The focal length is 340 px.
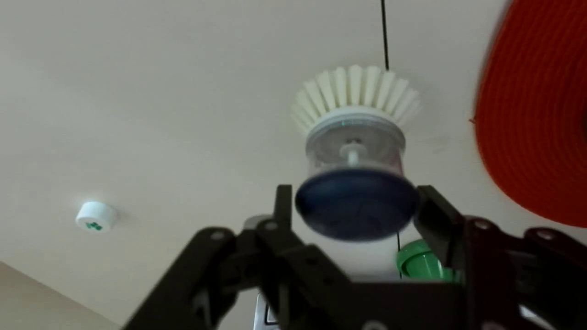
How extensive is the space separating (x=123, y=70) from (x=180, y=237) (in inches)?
7.53

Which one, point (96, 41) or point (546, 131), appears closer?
point (96, 41)

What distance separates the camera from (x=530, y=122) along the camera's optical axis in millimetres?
209

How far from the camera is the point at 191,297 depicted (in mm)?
86

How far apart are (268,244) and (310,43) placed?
0.12 meters

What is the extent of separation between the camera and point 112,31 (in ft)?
0.60

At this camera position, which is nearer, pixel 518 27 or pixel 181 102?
pixel 518 27

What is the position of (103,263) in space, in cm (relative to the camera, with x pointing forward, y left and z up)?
(39.1, 22.3, -11.3)

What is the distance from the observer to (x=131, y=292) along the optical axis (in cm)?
45.5

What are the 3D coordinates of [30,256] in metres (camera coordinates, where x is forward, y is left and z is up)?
(0.386, 0.304, -0.104)

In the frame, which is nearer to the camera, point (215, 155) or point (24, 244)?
point (215, 155)

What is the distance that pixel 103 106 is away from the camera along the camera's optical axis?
22.1 centimetres

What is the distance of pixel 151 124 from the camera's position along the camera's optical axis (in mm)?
231

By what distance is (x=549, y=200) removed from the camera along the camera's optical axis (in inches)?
10.39

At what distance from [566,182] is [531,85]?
0.10 m

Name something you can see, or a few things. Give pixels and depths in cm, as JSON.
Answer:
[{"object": "white lid", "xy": [95, 217], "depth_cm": 29.6}, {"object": "brush", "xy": [357, 153], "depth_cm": 15.8}, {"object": "counter", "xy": [183, 137], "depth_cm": 23.8}]

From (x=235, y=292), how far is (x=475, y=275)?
0.248 feet

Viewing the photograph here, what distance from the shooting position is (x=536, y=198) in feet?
0.86
